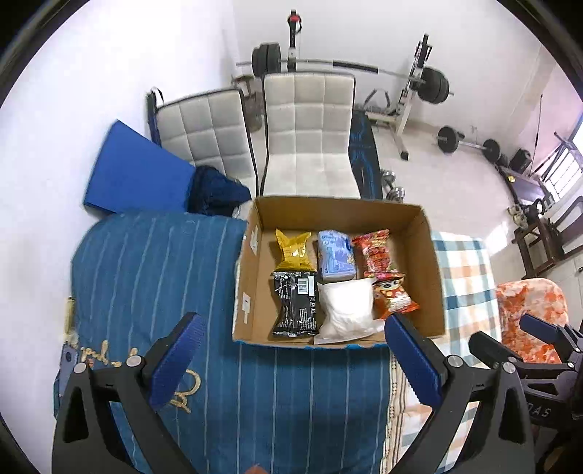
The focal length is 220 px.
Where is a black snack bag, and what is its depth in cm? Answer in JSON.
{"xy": [296, 290], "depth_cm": 40.7}
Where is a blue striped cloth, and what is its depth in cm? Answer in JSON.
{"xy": [284, 410], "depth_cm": 32.7}
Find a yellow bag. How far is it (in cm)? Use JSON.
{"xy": [294, 252], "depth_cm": 41.8}
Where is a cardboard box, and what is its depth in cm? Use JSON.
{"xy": [292, 214], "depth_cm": 43.8}
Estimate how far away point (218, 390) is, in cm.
34.0
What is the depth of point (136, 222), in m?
0.473
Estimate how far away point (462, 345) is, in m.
0.353
